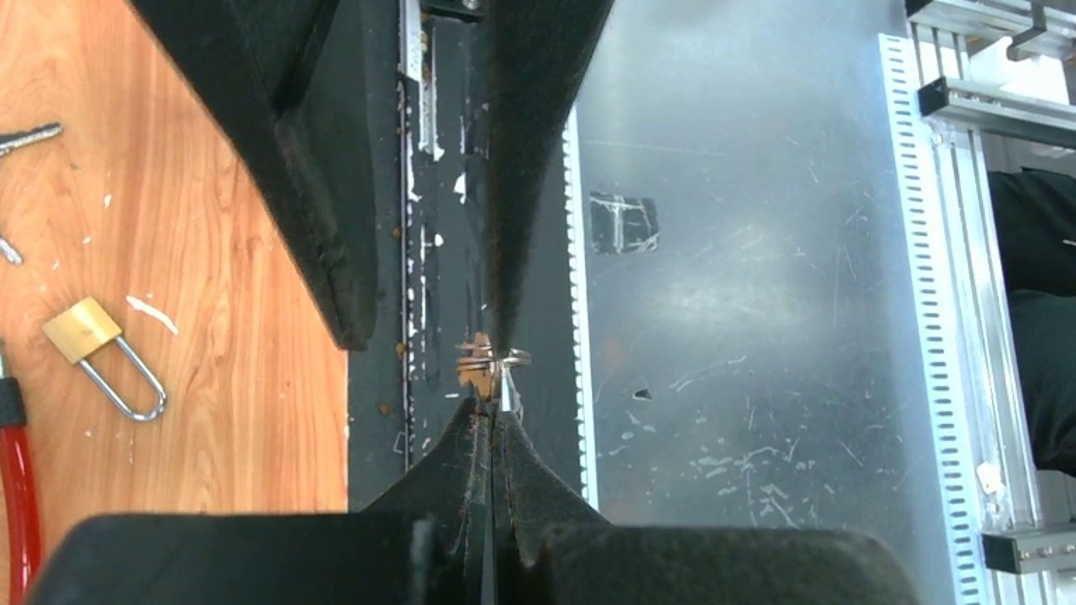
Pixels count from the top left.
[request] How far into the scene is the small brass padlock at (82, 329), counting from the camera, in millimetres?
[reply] 323 millimetres.
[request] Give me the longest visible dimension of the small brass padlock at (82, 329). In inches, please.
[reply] 2.8 inches.
